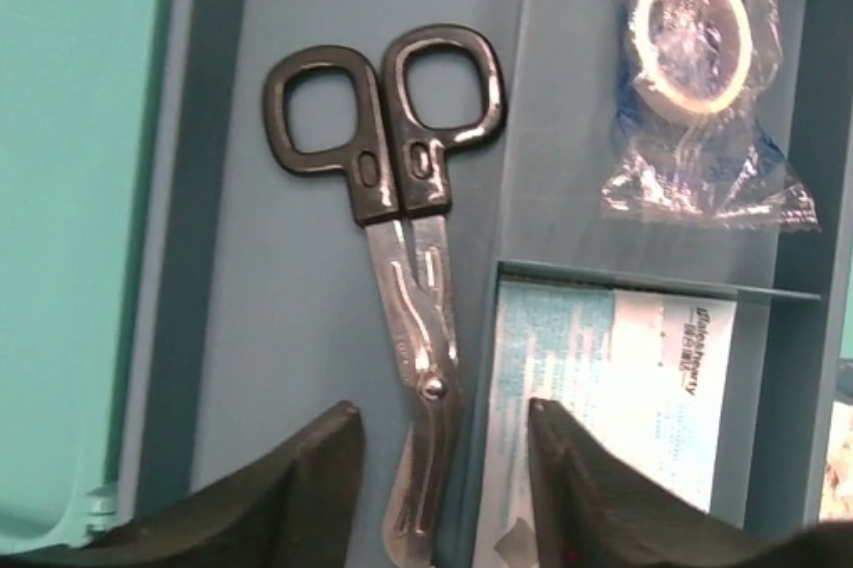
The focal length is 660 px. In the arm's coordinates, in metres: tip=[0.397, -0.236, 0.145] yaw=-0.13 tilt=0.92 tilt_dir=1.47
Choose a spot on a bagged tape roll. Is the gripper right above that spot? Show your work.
Bagged tape roll: at (691, 24)
Where the gripper would land: (449, 409)
Offset right in the picture ~ 0.060 m
Offset up in the picture ~ 0.095 m
Picture right, in the arm's axes = (cos(yaw), sin(yaw)) = (cos(-0.13), sin(-0.13)) = (0.992, -0.130)
Picture up, in the arm's axes = (-sin(yaw), cos(yaw)) = (0.130, 0.992)
Move = offset right * picture right + offset up * picture up = 0.060 * (0.992, -0.130) + 0.095 * (0.130, 0.992) = (0.072, 0.086) m
Goal = tip + move = (0.397, -0.236) + (0.072, 0.086) = (0.469, -0.150) m
Distance to move = sqrt(0.072**2 + 0.086**2) = 0.112 m
Lined up (within 0.02 m)? 0.112 >= 0.02, so no
